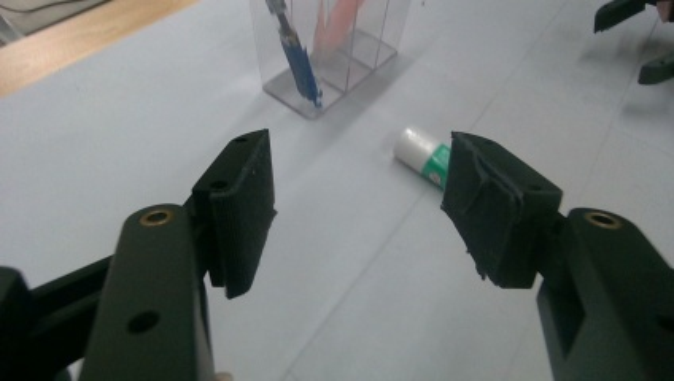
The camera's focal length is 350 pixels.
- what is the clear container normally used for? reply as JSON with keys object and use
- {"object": "clear container", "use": "holding pens and other small desk items upright"}
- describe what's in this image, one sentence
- A black two-finger gripper is open over a white surface, with a white and green tube between its fingers and a clear divided holder with a blue item and a pinkish one behind.
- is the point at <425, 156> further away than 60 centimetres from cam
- no
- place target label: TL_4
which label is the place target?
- TL_4
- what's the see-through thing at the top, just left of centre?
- It's a clear plastic holder with divided compartments.
